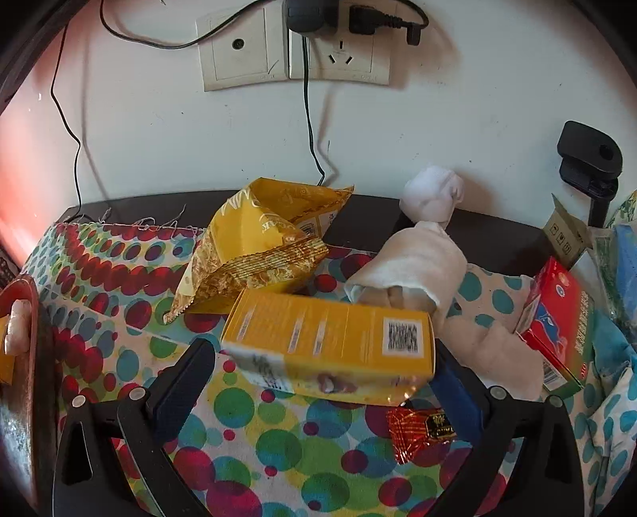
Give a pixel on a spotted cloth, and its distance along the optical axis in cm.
<239, 437>, 11 centimeters
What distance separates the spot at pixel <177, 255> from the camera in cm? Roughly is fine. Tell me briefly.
That's 19 centimeters.
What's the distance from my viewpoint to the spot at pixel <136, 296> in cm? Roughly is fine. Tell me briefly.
It's roughly 16 centimeters from the lens.
